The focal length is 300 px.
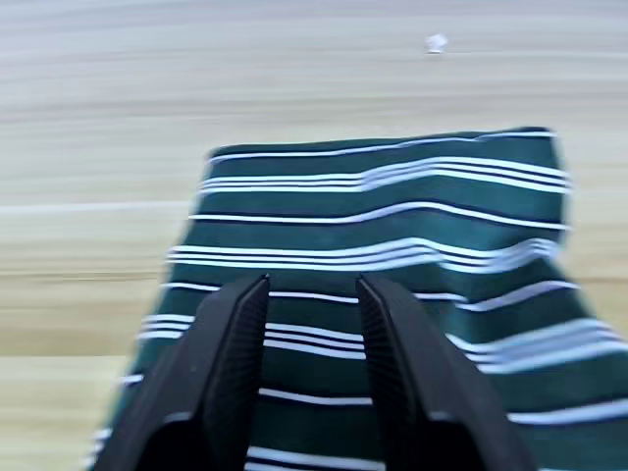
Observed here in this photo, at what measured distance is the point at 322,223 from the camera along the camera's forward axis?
0.15 metres

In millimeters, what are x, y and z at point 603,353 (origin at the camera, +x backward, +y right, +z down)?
(-104, 103, 36)

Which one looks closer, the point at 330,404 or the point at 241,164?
the point at 330,404

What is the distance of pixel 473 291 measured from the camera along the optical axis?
0.12 meters

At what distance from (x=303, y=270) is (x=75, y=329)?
0.333 ft

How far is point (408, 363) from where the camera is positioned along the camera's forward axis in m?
0.06

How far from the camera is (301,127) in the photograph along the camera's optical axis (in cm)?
20.0

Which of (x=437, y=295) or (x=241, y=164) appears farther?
(x=241, y=164)

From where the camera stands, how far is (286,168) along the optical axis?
0.560 feet

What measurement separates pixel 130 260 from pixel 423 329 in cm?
13.9

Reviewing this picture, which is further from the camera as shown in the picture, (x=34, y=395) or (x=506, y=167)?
(x=506, y=167)

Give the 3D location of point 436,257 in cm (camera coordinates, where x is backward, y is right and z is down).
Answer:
(-12.8, 5.2, 0.2)

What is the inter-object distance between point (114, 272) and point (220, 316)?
0.339 ft

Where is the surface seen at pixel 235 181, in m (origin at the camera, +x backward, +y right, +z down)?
(-0.169, -0.045, -0.041)

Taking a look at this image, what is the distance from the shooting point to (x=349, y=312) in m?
0.12

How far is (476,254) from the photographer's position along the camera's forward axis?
0.13m

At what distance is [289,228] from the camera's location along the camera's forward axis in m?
0.15

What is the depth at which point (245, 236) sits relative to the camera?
14.6 cm

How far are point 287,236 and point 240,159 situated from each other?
69 millimetres

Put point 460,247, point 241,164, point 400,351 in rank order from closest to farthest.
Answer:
1. point 400,351
2. point 460,247
3. point 241,164

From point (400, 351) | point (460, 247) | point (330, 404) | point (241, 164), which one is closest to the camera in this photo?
point (400, 351)

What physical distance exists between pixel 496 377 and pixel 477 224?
6.6 centimetres

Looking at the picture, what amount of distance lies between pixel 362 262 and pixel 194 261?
0.08m
